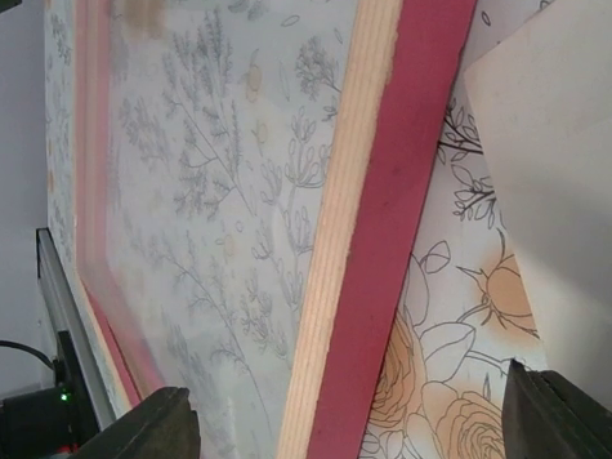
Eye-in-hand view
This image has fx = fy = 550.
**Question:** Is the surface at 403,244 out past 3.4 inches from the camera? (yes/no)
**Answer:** Yes

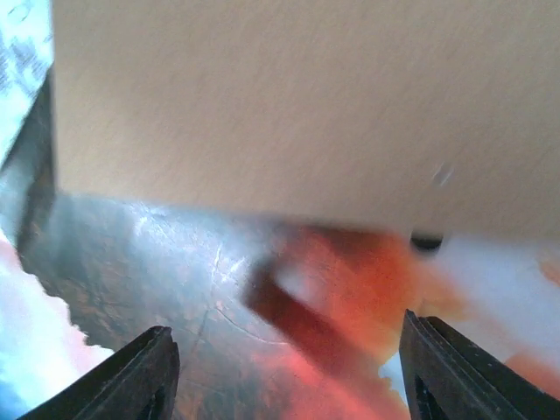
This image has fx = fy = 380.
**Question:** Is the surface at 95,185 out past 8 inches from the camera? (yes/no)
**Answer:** No

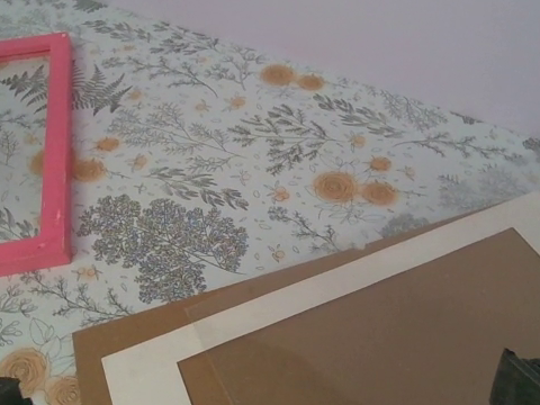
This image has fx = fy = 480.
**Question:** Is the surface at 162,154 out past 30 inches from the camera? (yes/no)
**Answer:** No

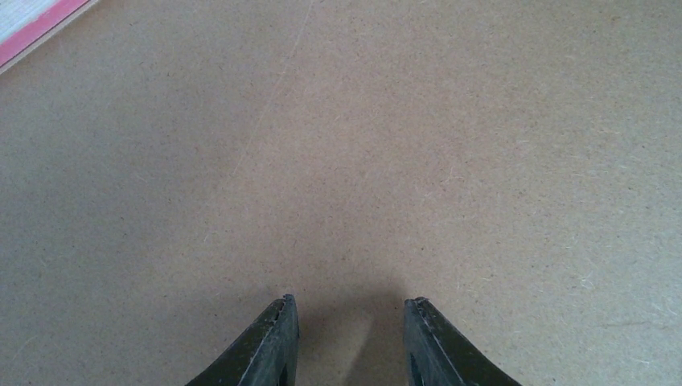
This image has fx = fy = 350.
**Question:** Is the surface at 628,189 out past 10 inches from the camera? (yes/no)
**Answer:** No

